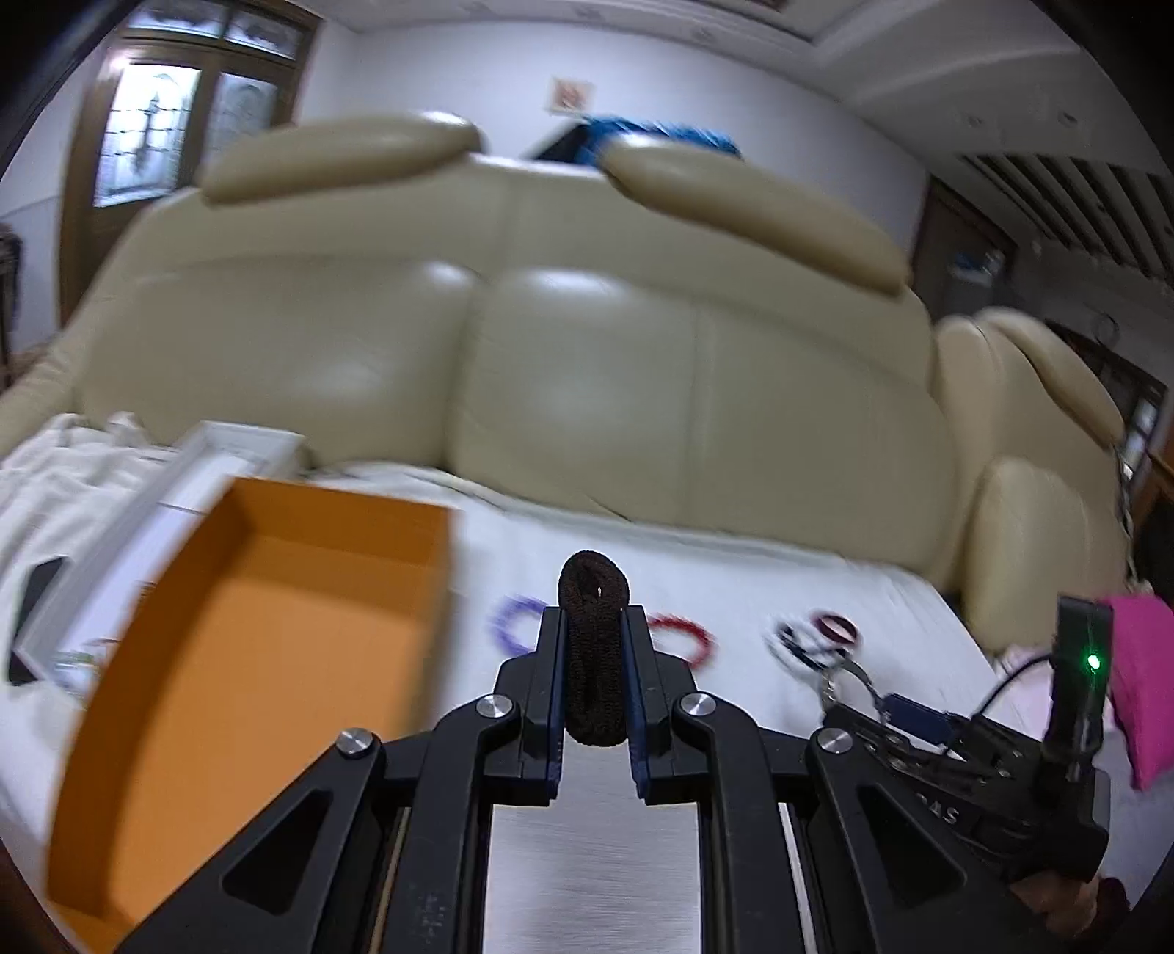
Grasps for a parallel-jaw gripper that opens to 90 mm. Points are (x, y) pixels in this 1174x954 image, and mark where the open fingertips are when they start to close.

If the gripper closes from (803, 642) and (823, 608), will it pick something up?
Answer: Yes

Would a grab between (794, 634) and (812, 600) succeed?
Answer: No

